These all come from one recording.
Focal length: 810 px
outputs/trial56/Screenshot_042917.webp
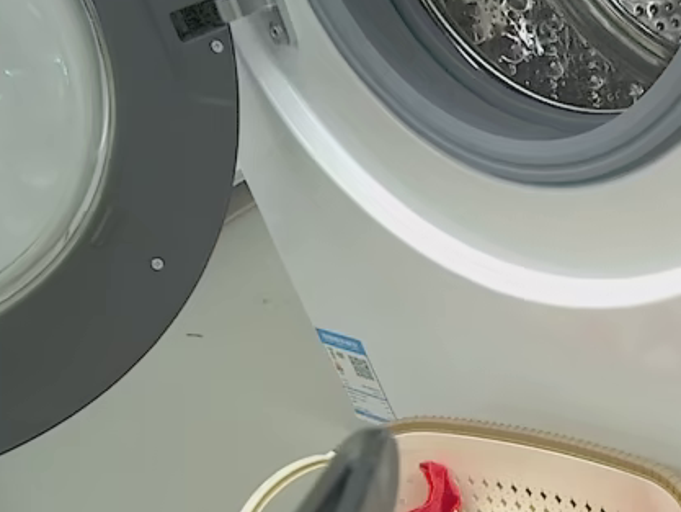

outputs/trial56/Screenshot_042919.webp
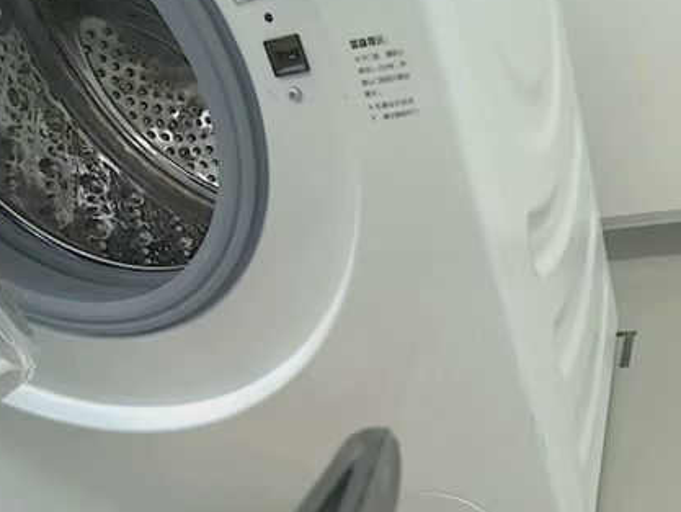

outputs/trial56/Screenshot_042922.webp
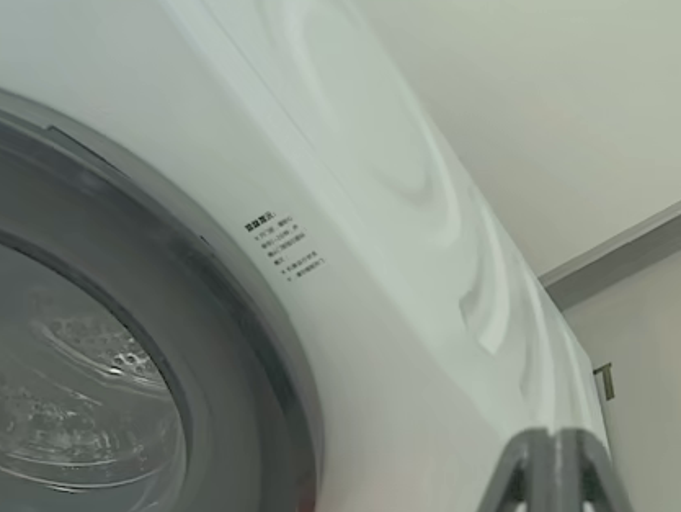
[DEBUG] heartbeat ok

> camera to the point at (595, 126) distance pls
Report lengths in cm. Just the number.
106
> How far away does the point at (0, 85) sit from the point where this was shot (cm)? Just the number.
50
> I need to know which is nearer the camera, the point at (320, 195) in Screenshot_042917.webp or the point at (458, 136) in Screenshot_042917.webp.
point at (458, 136) in Screenshot_042917.webp
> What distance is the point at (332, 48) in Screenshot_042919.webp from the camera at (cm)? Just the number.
47
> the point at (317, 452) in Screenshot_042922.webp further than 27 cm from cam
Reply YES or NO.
YES
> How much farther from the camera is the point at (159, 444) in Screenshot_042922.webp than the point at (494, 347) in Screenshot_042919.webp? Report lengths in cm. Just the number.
10
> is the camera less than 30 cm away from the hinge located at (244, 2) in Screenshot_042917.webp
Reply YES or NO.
NO
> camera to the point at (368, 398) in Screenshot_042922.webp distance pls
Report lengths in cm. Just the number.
55
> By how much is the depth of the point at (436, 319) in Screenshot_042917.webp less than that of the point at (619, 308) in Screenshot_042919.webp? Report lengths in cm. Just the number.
39
